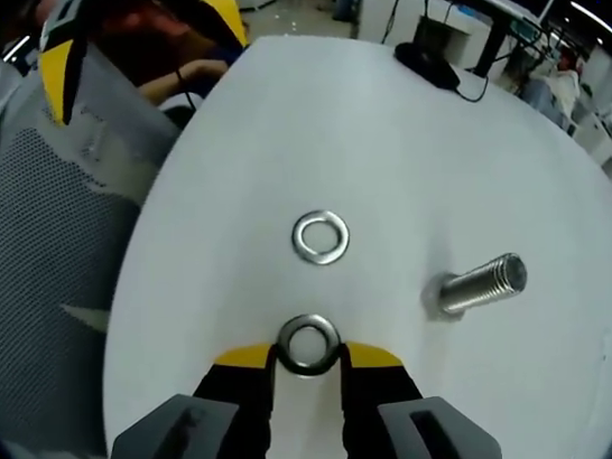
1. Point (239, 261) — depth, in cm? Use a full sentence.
From the viewpoint of this photo, point (239, 261) is 14.2 cm away.
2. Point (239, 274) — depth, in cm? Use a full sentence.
From the viewpoint of this photo, point (239, 274) is 13.9 cm away.
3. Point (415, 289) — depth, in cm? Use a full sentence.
From the viewpoint of this photo, point (415, 289) is 13.4 cm away.
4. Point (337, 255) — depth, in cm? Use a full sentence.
From the viewpoint of this photo, point (337, 255) is 14.3 cm away.
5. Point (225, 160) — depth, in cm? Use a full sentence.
From the viewpoint of this photo, point (225, 160) is 17.8 cm away.
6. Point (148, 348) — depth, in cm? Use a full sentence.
From the viewpoint of this photo, point (148, 348) is 11.7 cm away.
